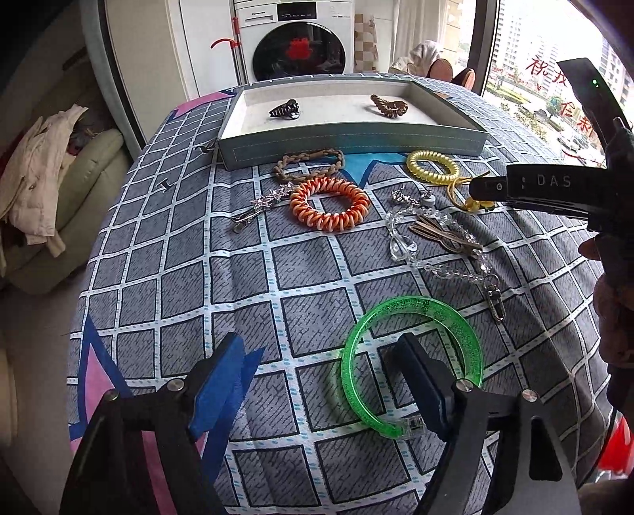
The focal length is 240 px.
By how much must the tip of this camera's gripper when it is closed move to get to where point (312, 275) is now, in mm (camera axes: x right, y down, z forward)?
(-4, -32, 15)

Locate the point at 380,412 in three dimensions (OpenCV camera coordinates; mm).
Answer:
(29, 68, 102)

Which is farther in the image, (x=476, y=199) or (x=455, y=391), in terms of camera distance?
(x=476, y=199)

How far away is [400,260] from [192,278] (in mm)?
135

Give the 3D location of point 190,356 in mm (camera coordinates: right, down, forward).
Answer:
(-74, 49, 119)

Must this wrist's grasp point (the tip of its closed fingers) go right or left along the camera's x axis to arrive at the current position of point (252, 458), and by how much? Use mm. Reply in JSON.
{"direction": "left", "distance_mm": 32}

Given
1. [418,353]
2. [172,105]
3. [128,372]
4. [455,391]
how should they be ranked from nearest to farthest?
[455,391]
[418,353]
[128,372]
[172,105]

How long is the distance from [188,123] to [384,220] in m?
0.37

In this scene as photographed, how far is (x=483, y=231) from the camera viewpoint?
0.16 meters

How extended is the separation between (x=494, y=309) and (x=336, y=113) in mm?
286

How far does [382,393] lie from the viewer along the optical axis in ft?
0.35

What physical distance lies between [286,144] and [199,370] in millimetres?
192

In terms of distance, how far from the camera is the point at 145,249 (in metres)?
0.17

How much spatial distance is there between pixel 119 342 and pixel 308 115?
0.32 metres

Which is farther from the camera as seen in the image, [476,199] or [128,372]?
[476,199]

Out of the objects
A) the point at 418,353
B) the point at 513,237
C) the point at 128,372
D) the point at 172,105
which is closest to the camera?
the point at 418,353

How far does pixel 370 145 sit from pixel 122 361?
27.3 centimetres

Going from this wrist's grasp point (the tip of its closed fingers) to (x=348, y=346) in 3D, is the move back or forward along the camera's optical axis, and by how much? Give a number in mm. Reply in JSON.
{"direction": "back", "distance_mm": 21}

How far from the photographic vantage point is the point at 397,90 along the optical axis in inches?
12.67

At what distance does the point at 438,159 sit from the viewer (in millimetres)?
210

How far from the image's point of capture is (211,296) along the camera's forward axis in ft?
0.46

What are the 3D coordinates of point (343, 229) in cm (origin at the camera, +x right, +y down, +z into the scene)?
(1.5, -2.7, 15.9)

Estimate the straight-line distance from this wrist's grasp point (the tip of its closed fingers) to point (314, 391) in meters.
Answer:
0.03

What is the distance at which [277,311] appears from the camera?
0.430 feet

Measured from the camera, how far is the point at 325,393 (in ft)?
0.35

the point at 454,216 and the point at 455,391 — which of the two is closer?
the point at 455,391

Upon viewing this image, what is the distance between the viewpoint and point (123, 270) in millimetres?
157
